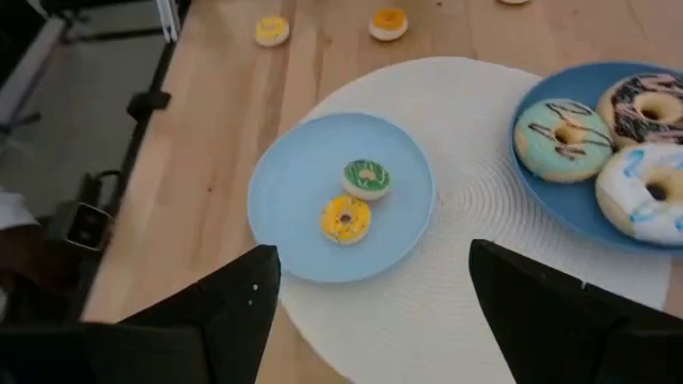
How much more forward travel do the fingers need to be level with the tiny yellow donut at (346, 218), in centimetres? Roughly is fine. Digits only.
20

Which way is the light blue plate at (288, 223) from the fingertips, left or right, and how far, in centimetres? Roughly is fine. Digits only. Use signs: + is right.
-7

What distance along the pointing axis separates the jaws from the tiny green donut at (366, 178), in centimetres? Roughly is fine. Digits only.
22

Along the line the hand is pointing, how far ahead of the fingertips does the light blue plate at (288, 223) lie, in centimetres? Roughly is fine. Digits only.
22

